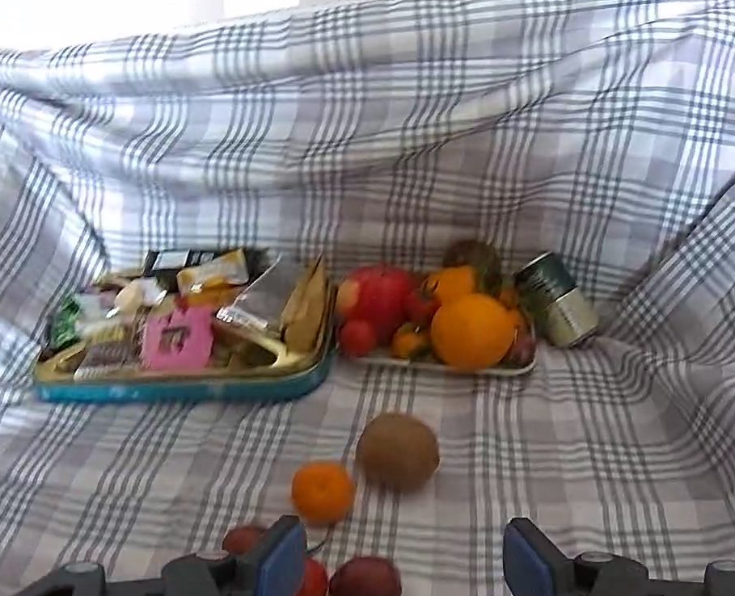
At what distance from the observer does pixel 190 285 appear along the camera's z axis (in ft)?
2.095

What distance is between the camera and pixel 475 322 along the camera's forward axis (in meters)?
0.508

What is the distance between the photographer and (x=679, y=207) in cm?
51.6

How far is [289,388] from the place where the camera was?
0.514m

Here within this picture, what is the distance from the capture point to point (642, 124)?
0.506m

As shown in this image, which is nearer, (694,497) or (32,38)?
(694,497)

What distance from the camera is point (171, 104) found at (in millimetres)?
606

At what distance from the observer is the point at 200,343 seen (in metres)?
0.544

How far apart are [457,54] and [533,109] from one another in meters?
0.090

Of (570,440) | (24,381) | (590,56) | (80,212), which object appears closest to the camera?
(570,440)

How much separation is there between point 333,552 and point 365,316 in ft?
0.763

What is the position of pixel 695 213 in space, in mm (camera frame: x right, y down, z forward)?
(306, -89, 509)

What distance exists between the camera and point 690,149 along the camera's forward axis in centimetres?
49.1

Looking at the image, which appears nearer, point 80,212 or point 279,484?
point 279,484

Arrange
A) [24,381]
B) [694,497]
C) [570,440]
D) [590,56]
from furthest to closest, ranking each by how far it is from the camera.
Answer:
1. [24,381]
2. [590,56]
3. [570,440]
4. [694,497]

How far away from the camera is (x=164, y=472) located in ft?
1.462

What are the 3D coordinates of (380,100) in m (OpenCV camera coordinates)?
(0.011, -0.201, 0.591)

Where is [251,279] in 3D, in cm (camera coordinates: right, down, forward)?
(-12.7, -2.1, 65.4)

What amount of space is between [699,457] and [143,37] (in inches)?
25.71

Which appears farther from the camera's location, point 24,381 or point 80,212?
point 80,212

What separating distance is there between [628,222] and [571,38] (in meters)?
0.191

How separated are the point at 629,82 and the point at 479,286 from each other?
0.244 m

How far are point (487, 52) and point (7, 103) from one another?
52.9 cm
